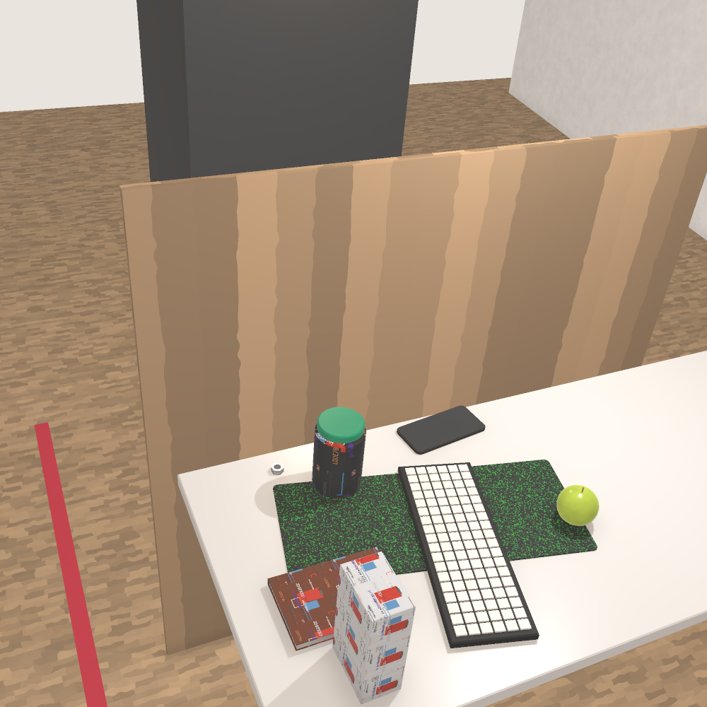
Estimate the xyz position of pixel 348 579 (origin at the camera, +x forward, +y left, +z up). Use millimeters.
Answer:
(1026, 7, -281)

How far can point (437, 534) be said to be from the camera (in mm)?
1306

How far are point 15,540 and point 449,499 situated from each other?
1.478 m

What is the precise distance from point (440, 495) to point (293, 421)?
1.608 feet

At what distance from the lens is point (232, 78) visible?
2155 mm

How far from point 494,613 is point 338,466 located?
1.077ft

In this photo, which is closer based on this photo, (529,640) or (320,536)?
(529,640)

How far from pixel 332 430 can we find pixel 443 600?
0.308m

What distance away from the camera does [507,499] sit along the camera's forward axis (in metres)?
1.401

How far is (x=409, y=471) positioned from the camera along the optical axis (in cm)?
141.9

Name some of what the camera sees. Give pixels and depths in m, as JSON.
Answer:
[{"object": "nut", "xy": [277, 466], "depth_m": 1.423}, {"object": "jar", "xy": [339, 452], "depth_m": 1.308}]

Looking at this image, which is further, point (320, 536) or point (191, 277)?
point (191, 277)

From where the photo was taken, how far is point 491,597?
1212 millimetres

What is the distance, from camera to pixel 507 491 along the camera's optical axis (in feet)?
4.646

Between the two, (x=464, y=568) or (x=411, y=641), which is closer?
(x=411, y=641)

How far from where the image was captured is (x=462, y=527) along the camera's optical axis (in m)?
1.321

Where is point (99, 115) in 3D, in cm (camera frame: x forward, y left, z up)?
(500.7, 154.5, 144.6)

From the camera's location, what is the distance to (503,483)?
4.700ft
